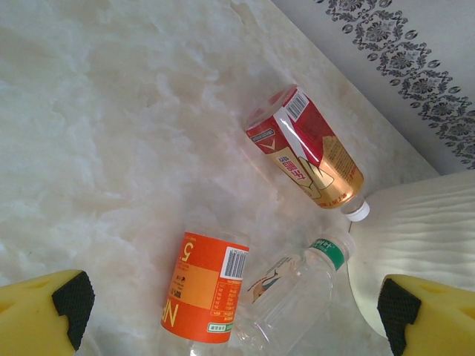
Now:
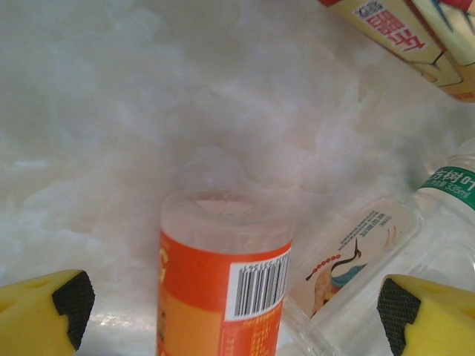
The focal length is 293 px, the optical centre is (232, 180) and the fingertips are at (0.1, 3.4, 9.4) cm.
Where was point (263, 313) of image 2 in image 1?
[236, 279]
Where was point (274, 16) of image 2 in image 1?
[241, 152]
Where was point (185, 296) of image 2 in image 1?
[200, 263]
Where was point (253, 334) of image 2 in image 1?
[230, 290]
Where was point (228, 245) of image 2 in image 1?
[226, 239]
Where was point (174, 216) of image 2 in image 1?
[195, 226]
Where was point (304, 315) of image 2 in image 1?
[248, 304]
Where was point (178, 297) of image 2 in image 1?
[196, 265]
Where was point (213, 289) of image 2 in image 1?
[216, 259]
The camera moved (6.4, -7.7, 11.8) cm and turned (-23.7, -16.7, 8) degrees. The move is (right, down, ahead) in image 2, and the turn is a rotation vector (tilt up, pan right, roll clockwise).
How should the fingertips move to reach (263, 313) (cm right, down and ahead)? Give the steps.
Same point in image 1: (236, 279)
Lens distortion: small
With the camera's turn undone = (236, 279) rotated by (23.7, 16.7, -8) degrees = (328, 148)
Disparity in y = 148 - 313 = -165 px
Pixels from centre = 148 - 180 = -32 px
Depth = (focal length * move down - pixels from centre * move ahead) / disparity = (293 * (-7.7) - (-32) * 11.8) / (-165) = (-2256.1 - (-377.6)) / (-165) = -1878.5 / (-165) = 11.4 cm
Right of the camera = (x - centre x) * depth / focal length = (263 - 232) * 11.4 / 293 = 1.2 cm
Down from the camera = (y - centre y) * depth / focal length = (313 - 180) * 11.4 / 293 = 5.2 cm
Offset = (right, down, depth) - fingertips = (1.2, 5.2, 11.4) - (0.1, 3.4, 9.4) = (1.1, 1.8, 2.0) cm
Would the fingertips close on that exact spot? no
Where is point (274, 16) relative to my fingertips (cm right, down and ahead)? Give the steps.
Same point in image 1: (241, 152)
Lens distortion: small
With the camera's turn undone = (241, 152) rotated by (23.7, 16.7, -8) degrees = (324, 2)
Disparity in x = 324 - 274 = 50 px
Pixels from centre = 324 - 232 = 92 px
Depth = (focal length * move right - pixels from centre * move ahead) / disparity = (293 * 6.4 - 92 * 11.8) / 50 = (1875.2 - 1085.6) / 50 = 789.6 / 50 = 15.8 cm
Right of the camera = (x - centre x) * depth / focal length = (274 - 232) * 15.8 / 293 = 2.3 cm
Down from the camera = (y - centre y) * depth / focal length = (16 - 180) * 15.8 / 293 = -8.8 cm
Offset = (right, down, depth) - fingertips = (2.3, -8.8, 15.8) - (0.1, 3.4, 9.4) = (2.2, -12.2, 6.4) cm
Would the fingertips close on that exact spot? no
